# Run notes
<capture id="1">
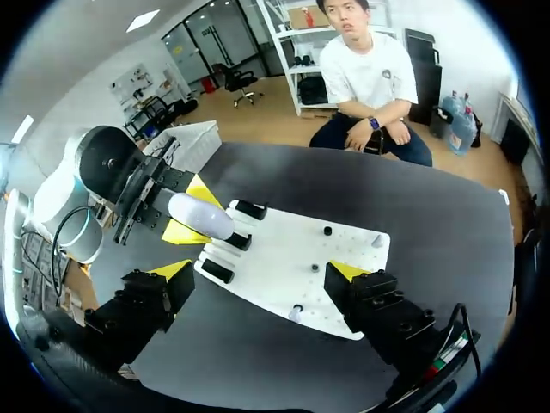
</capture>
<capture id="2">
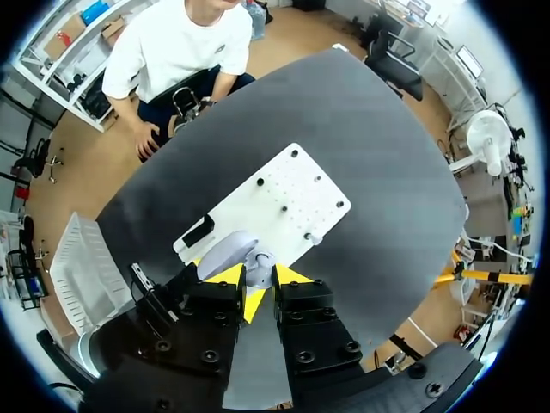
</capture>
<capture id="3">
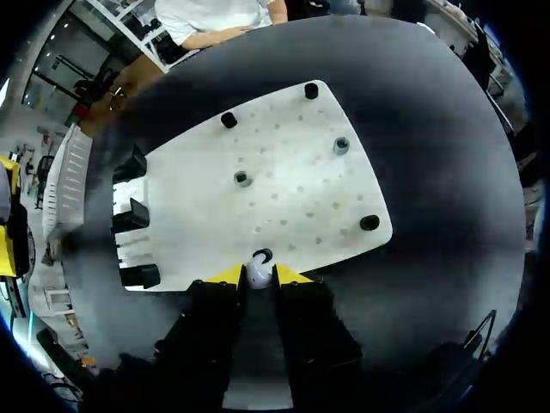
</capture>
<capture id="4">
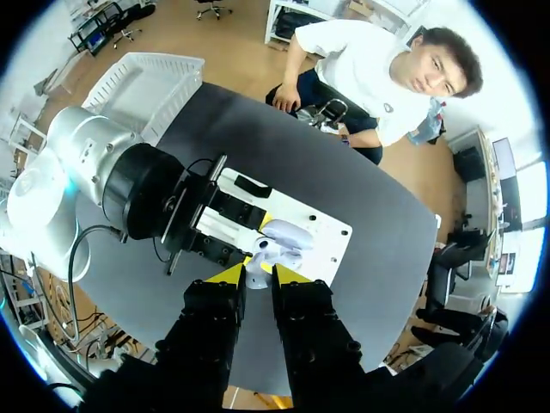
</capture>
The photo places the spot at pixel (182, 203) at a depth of 6.1 inches.
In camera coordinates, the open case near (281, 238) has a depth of 6.1 inches.
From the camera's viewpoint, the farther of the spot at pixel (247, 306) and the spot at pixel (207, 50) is the spot at pixel (207, 50).
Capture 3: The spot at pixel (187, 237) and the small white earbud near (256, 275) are 3.6 inches apart.
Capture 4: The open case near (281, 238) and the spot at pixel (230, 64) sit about 68.3 inches from each other.
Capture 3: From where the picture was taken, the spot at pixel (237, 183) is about 5.4 inches away.
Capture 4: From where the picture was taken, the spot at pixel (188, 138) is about 14.2 inches away.
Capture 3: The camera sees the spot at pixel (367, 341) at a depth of 4.1 inches.
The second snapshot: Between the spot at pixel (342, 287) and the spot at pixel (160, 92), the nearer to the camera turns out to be the spot at pixel (342, 287).
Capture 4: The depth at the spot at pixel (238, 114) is 15.1 inches.
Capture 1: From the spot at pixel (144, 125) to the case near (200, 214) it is 143.8 inches.
